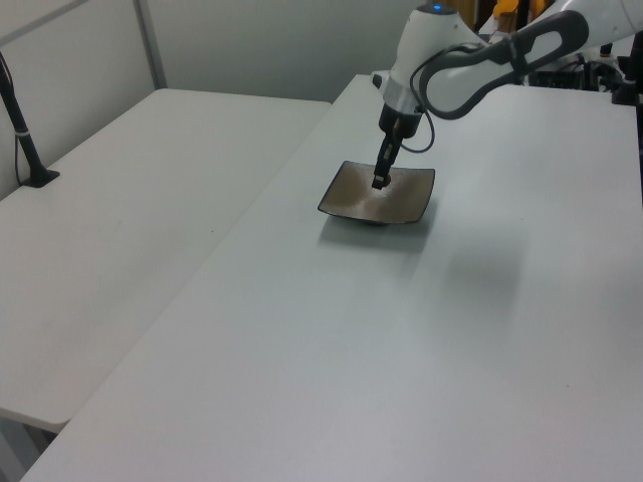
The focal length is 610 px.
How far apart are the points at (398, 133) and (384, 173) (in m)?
0.086
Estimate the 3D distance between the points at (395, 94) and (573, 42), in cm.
31.7
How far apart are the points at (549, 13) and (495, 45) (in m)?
0.083
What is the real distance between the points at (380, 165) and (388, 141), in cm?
4.8
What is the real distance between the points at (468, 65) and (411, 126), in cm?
21.4
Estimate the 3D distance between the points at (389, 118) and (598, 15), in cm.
38.8
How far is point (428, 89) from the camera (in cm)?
97.2
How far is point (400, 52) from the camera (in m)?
1.061
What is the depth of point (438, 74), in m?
0.955
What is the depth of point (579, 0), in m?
0.869
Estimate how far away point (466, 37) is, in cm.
101.8
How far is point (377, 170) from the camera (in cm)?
118.0
